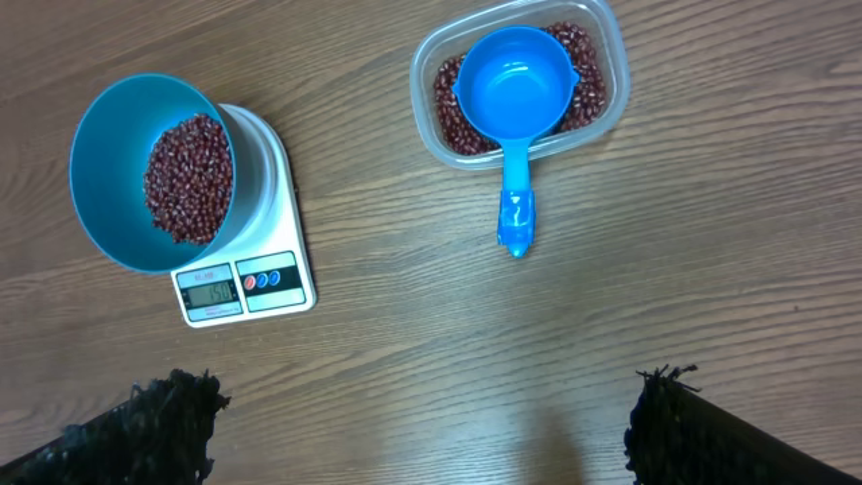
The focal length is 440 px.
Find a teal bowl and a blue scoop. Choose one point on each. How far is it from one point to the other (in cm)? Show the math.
Teal bowl: pixel (151, 101), depth ≈ 39.6 cm
Blue scoop: pixel (519, 78), depth ≈ 36.9 cm
Offset across the image ≈ 33.0 cm
Depth offset = 39.6 − 36.9 = 2.7 cm
Straight-line distance = √(offset across the image² + depth offset²) = √(33.0² + 2.7²) = 33.1 cm
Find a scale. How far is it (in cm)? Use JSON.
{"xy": [247, 283], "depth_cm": 44.5}
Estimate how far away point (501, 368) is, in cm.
41.3
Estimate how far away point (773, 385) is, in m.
0.365
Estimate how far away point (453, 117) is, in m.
0.373
